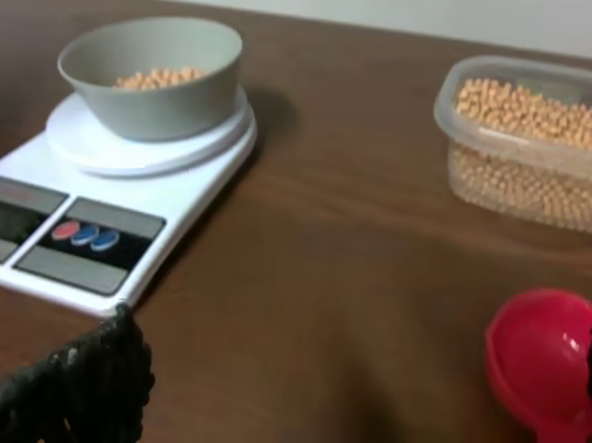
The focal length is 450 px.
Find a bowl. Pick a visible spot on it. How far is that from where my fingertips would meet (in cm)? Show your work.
Where the fingertips would meet: at (359, 357), depth ≈ 9.5 cm
Bowl: at (154, 114), depth ≈ 27.7 cm
Ahead = object depth - fingertip depth = 27.7 - 9.5 = 18.2 cm
Right of the fingertips ≈ -12.8 cm
Down from the fingertips ≈ -8.4 cm
Total distance = sqrt(ahead^2 + right^2 + down^2) = sqrt(18.2^2 + (-12.8)^2 + (-8.4)^2) = 23.8 cm
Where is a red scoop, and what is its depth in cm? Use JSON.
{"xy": [544, 321], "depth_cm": 22.2}
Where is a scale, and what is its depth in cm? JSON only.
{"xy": [66, 222], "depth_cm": 28.0}
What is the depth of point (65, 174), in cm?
31.2
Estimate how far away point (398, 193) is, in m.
0.33
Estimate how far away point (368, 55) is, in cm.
51.8
